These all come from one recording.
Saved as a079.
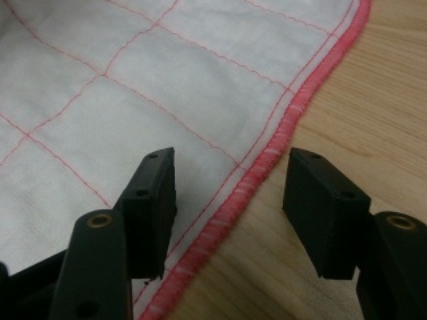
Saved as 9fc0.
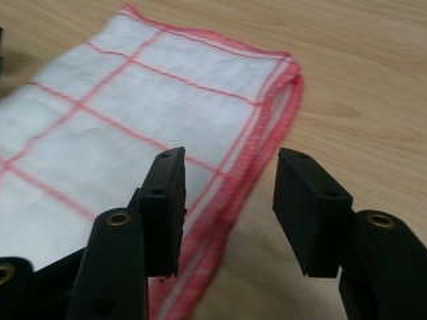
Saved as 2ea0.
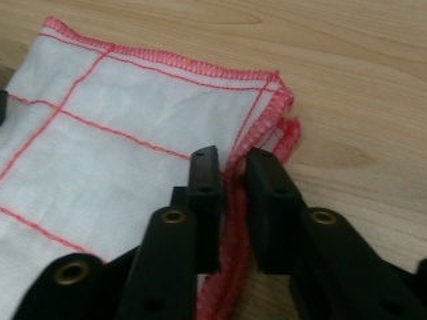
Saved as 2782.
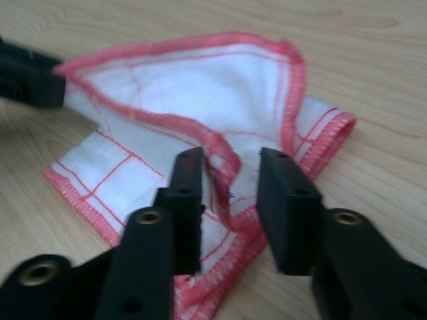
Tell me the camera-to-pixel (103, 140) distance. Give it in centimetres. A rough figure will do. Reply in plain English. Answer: 19 cm or so.
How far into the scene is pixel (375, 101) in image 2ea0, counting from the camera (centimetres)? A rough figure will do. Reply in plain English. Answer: Close to 13 cm.
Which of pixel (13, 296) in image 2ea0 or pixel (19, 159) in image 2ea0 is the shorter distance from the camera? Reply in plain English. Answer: Pixel (13, 296) in image 2ea0 is the nearer one.
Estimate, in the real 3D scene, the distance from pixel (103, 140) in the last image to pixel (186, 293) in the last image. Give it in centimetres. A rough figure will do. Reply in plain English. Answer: I get 12 cm.
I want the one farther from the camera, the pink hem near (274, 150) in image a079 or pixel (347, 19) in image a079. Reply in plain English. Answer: Probably pixel (347, 19) in image a079.
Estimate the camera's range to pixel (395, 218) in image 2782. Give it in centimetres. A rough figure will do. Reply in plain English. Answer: That's 14 cm.
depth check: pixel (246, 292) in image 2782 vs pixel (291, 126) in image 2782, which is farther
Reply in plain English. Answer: Farther: pixel (291, 126) in image 2782
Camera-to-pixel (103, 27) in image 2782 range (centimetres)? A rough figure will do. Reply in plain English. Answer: 31 cm, roughly.
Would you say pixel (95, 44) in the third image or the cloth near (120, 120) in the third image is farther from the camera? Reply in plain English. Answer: I'd go with pixel (95, 44) in the third image.
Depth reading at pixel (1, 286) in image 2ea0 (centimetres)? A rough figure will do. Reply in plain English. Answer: About 8 cm from the camera.
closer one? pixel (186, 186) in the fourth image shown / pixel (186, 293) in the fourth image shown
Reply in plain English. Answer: pixel (186, 186) in the fourth image shown
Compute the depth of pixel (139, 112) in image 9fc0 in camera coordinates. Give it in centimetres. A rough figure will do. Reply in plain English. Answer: About 15 cm from the camera.
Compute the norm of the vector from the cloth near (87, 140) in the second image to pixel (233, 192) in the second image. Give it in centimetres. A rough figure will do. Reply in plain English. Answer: ~7 cm
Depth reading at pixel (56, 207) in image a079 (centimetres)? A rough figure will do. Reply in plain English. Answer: Roughly 11 cm from the viewpoint.
